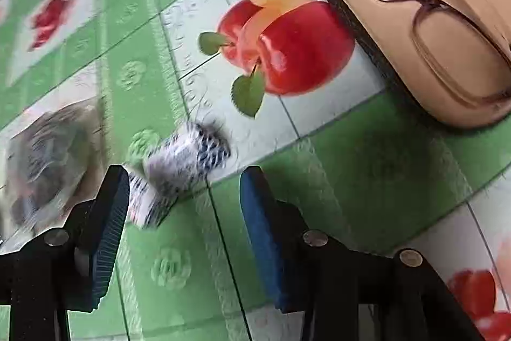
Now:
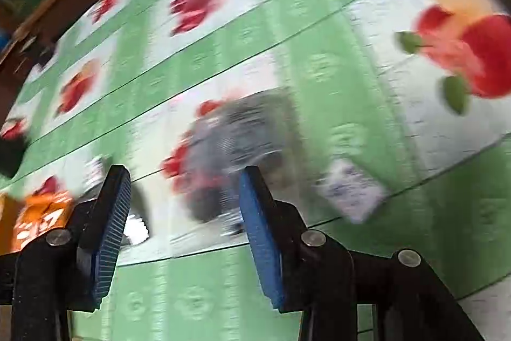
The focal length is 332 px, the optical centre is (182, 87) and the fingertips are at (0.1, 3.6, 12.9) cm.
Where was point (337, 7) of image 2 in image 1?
[155, 13]
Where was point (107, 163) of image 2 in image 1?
out of view
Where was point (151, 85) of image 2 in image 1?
[10, 101]
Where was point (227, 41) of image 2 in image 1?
[65, 55]
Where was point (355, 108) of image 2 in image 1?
[152, 114]
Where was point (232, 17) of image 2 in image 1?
[73, 30]
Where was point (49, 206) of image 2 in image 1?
out of view
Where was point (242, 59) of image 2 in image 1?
[73, 72]
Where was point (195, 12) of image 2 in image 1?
[49, 27]
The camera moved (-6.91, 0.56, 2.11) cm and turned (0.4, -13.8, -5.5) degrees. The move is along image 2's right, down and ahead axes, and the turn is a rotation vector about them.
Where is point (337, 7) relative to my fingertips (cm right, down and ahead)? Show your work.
Match in image 1: (155, 13)
Lens distortion: too large to triangulate
Depth ~ 21.5 cm
Right of the camera ~ 11.2 cm
Down from the camera ~ -5.7 cm
Offset = (right, down, depth) - fingertips = (11.2, -5.7, 21.5) - (0.1, 3.6, 12.9) = (11.1, -9.3, 8.6) cm
Between the fingers? no
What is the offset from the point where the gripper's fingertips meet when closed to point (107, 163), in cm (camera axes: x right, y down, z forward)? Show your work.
Match in image 1: out of view, so can't triangulate
Depth ~ 28.9 cm
Right of the camera ~ -6.7 cm
Down from the camera ~ 6.9 cm
Offset = (right, down, depth) - fingertips = (-6.7, 6.9, 28.9) - (0.1, 3.6, 12.9) = (-6.8, 3.3, 16.0) cm
Between the fingers? no
